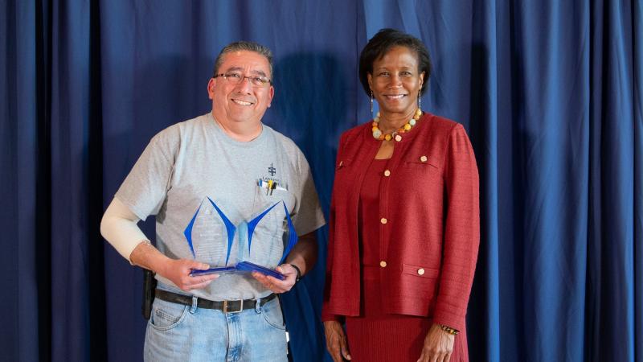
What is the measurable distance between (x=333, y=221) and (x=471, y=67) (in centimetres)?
85

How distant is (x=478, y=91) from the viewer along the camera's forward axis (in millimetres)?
2072

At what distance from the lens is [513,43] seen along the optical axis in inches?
82.7

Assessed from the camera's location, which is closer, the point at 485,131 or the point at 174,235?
the point at 174,235

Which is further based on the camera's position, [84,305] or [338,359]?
[84,305]

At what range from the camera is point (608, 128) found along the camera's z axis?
197cm

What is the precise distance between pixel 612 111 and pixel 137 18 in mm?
1868

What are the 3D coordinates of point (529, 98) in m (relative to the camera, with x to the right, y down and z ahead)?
(0.79, -0.31, 2.02)

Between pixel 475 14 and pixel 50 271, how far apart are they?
2.00 m

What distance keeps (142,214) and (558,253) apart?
150cm

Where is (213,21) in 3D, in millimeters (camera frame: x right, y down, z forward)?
(-433, -639, 2129)

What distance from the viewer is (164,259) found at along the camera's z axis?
5.09 feet

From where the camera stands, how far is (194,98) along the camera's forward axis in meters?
2.17

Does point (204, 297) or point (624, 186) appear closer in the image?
point (204, 297)

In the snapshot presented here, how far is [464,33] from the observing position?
2076mm

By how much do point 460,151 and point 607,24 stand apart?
0.98m

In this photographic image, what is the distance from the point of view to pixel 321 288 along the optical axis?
7.08ft

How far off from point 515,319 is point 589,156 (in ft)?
2.27

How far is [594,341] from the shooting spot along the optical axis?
2.00m

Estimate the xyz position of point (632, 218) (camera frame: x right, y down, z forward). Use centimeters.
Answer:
(114, 14, 194)

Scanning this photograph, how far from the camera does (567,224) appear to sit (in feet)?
6.58
